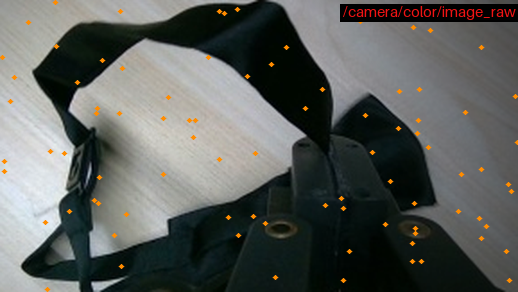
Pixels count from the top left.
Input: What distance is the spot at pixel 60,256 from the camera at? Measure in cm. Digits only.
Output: 15.5
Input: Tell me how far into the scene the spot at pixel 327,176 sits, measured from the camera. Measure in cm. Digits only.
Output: 8.8
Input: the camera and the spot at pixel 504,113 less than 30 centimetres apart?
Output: yes
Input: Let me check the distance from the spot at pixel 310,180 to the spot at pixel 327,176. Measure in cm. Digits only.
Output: 0.4
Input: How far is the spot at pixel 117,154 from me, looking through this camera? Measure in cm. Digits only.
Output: 16.2
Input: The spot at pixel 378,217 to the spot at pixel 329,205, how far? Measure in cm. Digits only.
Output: 1.1
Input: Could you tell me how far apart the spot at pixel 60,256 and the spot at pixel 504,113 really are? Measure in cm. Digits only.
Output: 19.0
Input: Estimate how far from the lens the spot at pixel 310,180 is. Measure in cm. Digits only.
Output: 8.6
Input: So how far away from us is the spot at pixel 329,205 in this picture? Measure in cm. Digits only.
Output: 7.9
